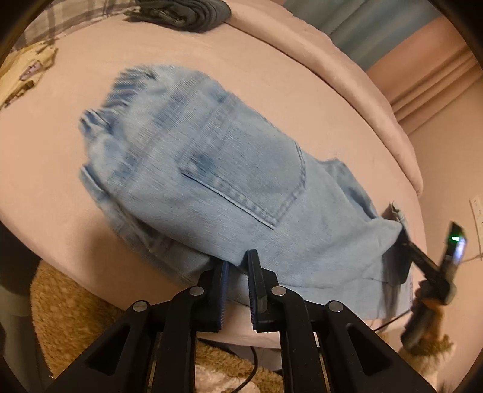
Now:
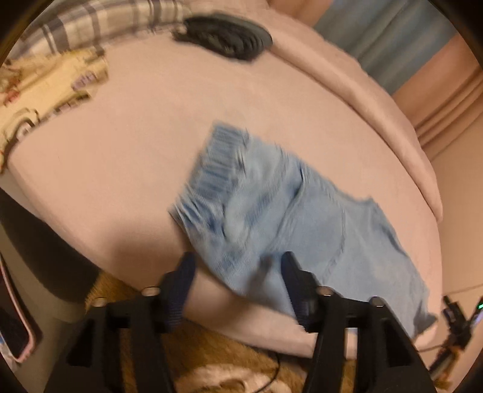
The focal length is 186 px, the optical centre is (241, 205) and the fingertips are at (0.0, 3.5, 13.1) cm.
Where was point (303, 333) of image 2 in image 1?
[259, 332]
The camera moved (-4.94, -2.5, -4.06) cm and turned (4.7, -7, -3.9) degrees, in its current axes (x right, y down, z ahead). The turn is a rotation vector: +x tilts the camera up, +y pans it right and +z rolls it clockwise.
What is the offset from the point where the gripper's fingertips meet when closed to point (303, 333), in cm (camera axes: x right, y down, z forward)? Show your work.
Same point in image 1: (259, 332)
Lens distortion: too large to triangulate
Estimated depth ~ 16.2 cm
Right of the camera ~ 6.8 cm
Down from the camera ~ 14.2 cm
Offset = (right, down, depth) - fingertips = (6.8, 14.2, 16.2) - (0.0, 3.5, 13.1) = (6.8, 10.7, 3.1) cm
Would closing now pinch that exact spot? no
